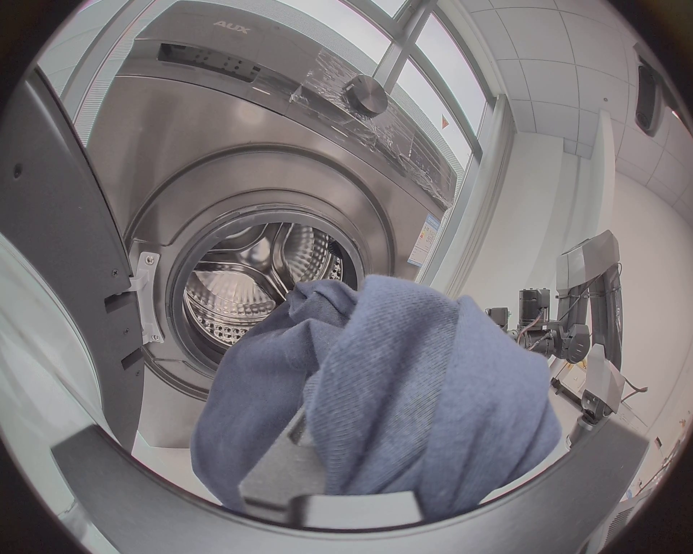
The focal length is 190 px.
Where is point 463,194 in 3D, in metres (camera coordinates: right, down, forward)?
(1.282, -0.905, 1.749)

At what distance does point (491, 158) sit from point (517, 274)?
1319 mm

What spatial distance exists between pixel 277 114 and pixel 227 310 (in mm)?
521

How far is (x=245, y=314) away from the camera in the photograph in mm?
531

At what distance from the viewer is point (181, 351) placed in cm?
20.6

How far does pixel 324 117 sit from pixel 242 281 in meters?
0.476

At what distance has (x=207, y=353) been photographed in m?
0.252

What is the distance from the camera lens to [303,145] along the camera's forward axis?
0.186 metres

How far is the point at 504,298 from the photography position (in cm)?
177.1

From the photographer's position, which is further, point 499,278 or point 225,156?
point 499,278

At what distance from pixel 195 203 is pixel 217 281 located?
0.379 m

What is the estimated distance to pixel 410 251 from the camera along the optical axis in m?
0.367

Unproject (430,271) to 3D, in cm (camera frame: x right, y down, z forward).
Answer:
(94.1, -6.3, 199.1)

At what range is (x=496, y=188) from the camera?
170.1 centimetres

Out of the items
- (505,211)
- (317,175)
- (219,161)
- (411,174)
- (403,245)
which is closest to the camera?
(219,161)

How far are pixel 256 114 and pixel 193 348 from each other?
314mm

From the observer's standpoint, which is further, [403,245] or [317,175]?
[403,245]

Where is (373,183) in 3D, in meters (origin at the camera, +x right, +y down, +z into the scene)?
(0.040, -0.137, 0.255)

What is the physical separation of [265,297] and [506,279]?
243.4 cm

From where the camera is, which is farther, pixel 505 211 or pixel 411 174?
pixel 505 211

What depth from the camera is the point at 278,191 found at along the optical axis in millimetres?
205

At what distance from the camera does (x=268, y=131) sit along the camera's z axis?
0.522ft

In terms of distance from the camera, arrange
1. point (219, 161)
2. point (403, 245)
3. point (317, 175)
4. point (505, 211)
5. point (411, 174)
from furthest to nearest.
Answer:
1. point (505, 211)
2. point (403, 245)
3. point (411, 174)
4. point (317, 175)
5. point (219, 161)
